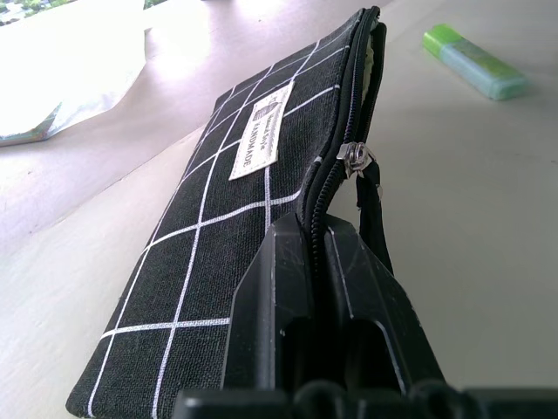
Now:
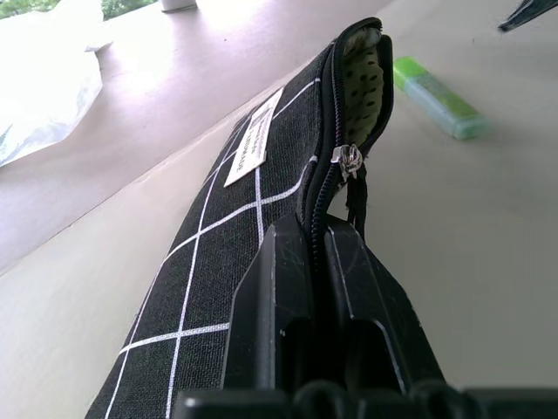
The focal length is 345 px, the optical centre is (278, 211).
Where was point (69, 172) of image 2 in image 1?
[117, 136]
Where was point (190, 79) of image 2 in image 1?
[227, 56]
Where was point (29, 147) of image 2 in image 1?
[81, 115]
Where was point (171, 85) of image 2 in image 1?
[209, 61]
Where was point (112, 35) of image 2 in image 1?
[153, 21]
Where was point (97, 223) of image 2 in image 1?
[143, 177]
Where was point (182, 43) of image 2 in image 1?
[219, 25]
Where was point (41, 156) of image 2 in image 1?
[92, 124]
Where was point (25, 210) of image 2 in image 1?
[80, 168]
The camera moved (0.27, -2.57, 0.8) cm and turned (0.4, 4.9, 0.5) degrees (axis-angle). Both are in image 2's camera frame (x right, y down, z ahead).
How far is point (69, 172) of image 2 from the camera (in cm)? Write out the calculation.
Match in image 1: (117, 136)
Lens distortion: small
Without the rotation = (117, 136) rotated by (-0.4, -4.9, -0.5) degrees = (79, 137)
Shift in y = 137 − 172 = -35 px
Pixels from centre = 137 − 211 = -74 px
Depth = (focal length × move down − pixels from centre × move ahead) / shift = (345 × (-2.57) − (-74) × 0.8) / (-35) = (-886.65 − (-59.2)) / (-35) = -827.45 / (-35) = 23.6 cm
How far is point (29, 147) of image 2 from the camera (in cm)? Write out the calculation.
Match in image 1: (81, 115)
Lens distortion: small
Without the rotation = (81, 115) rotated by (-0.4, -4.9, -0.5) degrees = (39, 114)
Shift in y = 114 − 147 = -33 px
Pixels from centre = 114 − 211 = -97 px
Depth = (focal length × move down − pixels from centre × move ahead) / shift = (345 × (-2.57) − (-97) × 0.8) / (-33) = (-886.65 − (-77.6)) / (-33) = -809.05 / (-33) = 24.5 cm
